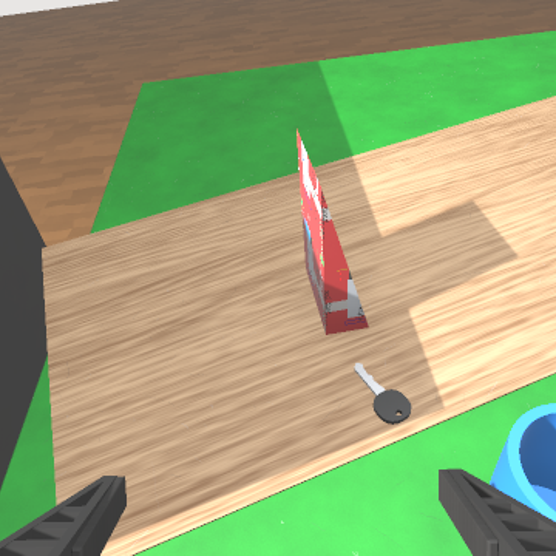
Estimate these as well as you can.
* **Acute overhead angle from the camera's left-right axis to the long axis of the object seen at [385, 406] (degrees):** 62°
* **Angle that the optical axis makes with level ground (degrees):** 42°
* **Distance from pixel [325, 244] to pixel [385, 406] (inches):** 4.3 inches
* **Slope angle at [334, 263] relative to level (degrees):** 90°
